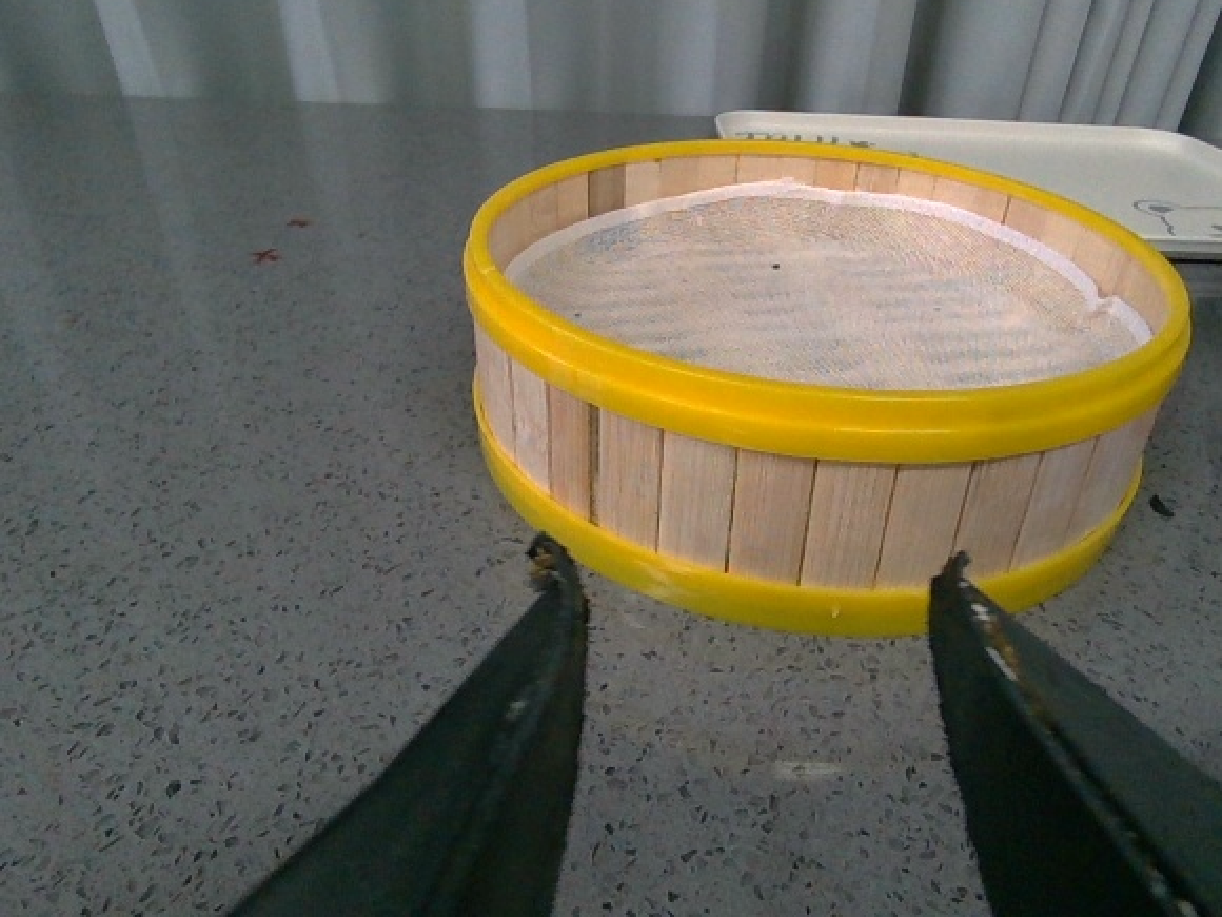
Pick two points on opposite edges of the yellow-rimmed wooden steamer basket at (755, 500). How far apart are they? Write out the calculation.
Actual size ≈ 17.5 cm
Opposite edges: (478, 354), (1151, 422)
Size in pixels = sqrt((1151 - 478)^2 + (422 - 354)^2) = 676 px
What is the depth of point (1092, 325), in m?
0.285
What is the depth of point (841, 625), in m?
0.203
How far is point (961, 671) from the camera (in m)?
0.087
